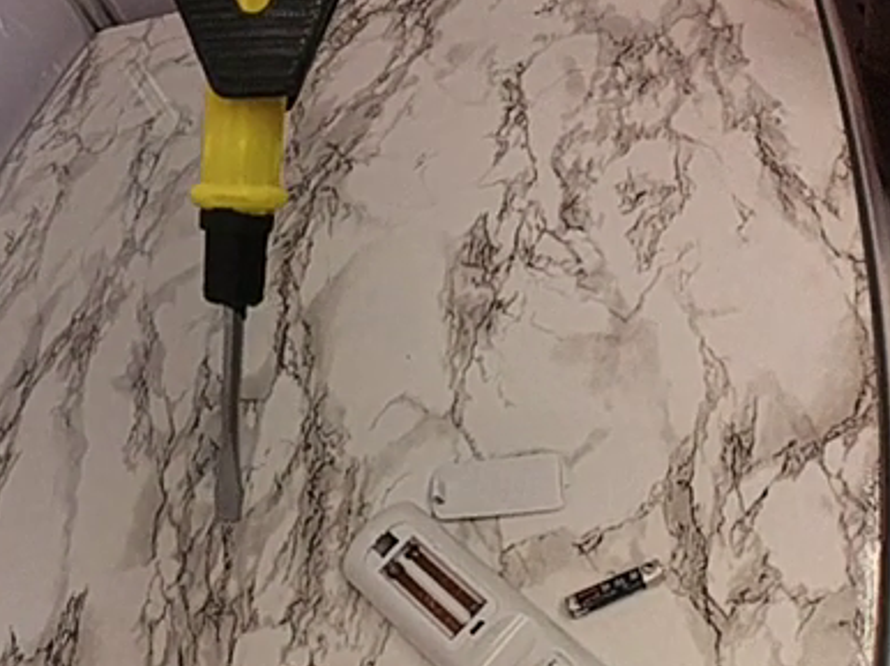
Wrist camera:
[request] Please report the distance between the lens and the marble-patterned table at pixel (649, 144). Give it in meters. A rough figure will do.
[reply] 0.42 m
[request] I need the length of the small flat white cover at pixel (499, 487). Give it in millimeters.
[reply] 60 mm
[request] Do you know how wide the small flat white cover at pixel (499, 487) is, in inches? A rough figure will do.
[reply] 1 in
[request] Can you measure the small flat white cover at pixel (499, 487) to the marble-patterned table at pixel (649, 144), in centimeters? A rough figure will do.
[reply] 23 cm
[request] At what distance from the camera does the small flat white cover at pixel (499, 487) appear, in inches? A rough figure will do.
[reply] 14 in
